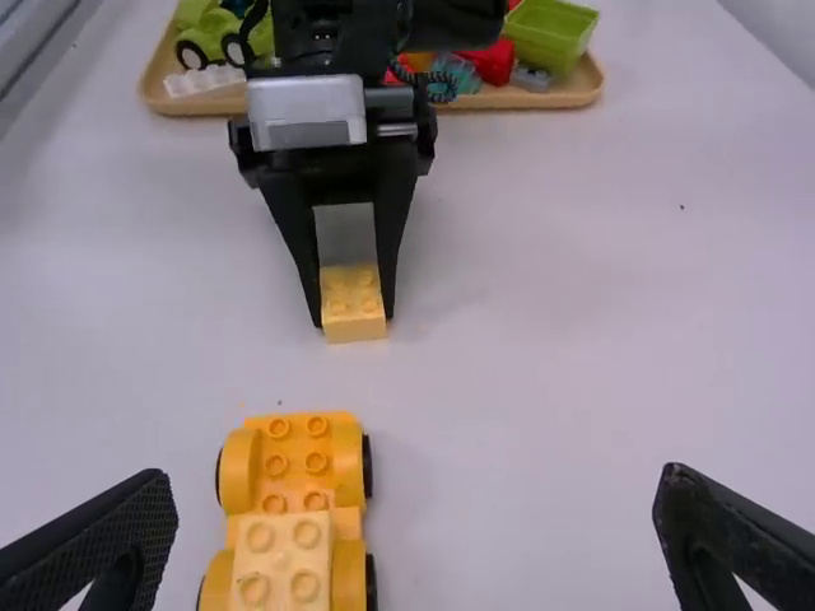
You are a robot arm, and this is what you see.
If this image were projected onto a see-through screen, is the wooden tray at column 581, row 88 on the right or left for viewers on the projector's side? right
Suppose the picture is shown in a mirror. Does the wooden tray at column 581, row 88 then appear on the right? no
